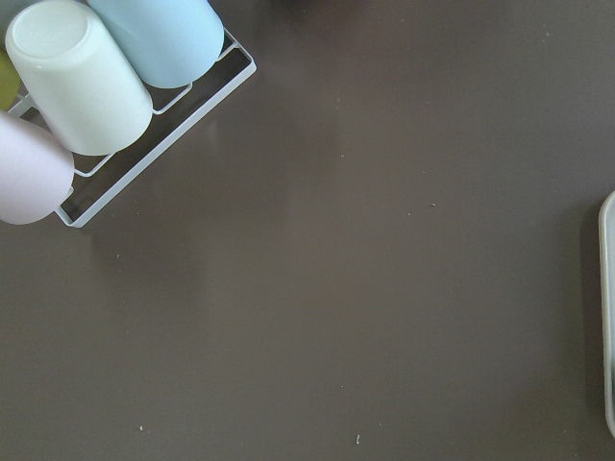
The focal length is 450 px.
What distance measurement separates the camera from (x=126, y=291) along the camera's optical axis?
1.322 ft

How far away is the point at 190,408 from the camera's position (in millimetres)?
385

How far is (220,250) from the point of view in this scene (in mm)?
400

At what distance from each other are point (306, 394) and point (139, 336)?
6.12 inches

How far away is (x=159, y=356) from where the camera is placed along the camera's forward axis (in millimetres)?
393

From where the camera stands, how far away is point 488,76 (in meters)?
0.40

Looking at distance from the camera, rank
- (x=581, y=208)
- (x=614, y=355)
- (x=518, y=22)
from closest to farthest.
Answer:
(x=614, y=355)
(x=581, y=208)
(x=518, y=22)

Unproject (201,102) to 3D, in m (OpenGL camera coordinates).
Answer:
(-0.099, 0.122, -0.416)

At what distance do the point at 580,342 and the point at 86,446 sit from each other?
0.43m

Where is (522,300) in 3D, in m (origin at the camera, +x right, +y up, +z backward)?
(0.178, -0.056, -0.370)

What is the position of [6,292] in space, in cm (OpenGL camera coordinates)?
(-28.0, -5.5, -41.3)

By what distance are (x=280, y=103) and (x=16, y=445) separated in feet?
1.27

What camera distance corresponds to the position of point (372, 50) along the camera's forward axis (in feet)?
1.34

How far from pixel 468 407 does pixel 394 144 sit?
23.0 cm

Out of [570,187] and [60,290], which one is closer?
[570,187]

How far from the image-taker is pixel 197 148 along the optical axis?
413mm

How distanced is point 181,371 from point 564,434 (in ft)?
1.05

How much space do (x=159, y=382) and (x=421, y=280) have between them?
24.4 cm

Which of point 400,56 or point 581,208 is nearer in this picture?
point 581,208

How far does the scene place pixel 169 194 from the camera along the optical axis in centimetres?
41.0

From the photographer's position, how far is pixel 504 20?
0.40 metres

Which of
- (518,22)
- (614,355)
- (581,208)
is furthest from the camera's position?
(518,22)

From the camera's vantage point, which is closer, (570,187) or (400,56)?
(570,187)
